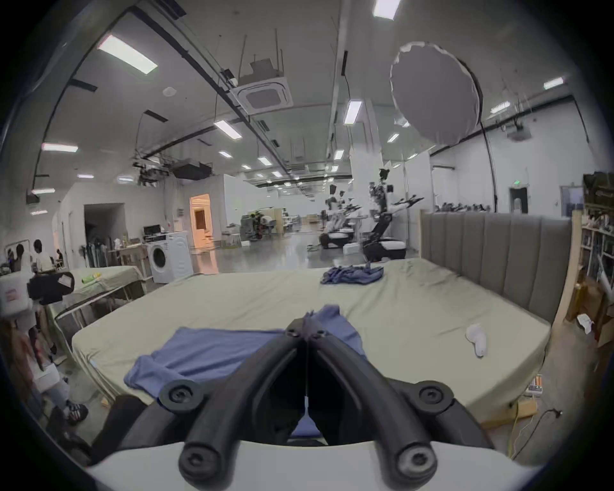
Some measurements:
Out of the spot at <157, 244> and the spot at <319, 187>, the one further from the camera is the spot at <319, 187>.
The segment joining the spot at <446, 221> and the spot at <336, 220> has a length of 11.7 ft.
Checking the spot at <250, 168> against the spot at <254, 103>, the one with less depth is the spot at <254, 103>.
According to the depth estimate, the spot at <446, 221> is 2.9 ft from the camera.
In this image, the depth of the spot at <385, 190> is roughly 8.2 ft.
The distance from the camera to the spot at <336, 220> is 14.6 ft.
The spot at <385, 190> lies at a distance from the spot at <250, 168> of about 25.2 ft.
